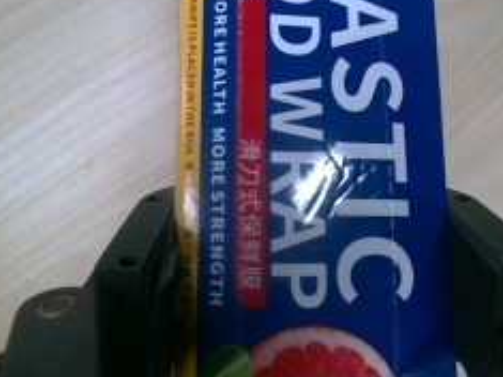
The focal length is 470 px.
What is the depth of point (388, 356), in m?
0.083
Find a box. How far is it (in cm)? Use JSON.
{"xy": [315, 367], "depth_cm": 8.1}
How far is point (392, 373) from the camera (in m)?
0.082
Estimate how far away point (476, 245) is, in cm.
8.0
